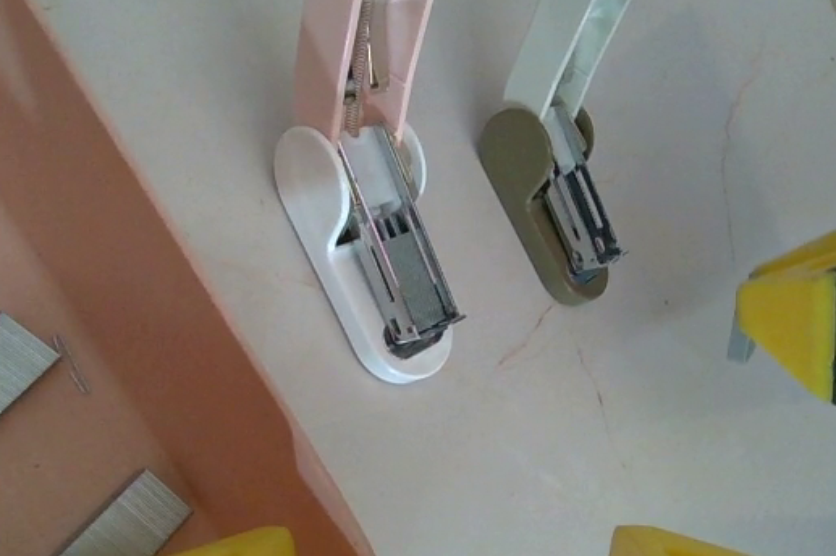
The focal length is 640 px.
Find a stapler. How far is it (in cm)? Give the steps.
Pixel: (350, 168)
Edge pixels: (275, 162), (422, 156)
Apparent span = √((422 - 275)² + (162 - 156)²) = 147 px
Actual span ≈ 3.5 cm
Depth = focal length × actual span / apparent span = 640 × 3.5 / 147 = 15.2 cm
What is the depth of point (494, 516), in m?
0.171
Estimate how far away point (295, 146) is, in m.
0.143
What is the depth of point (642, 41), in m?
0.291
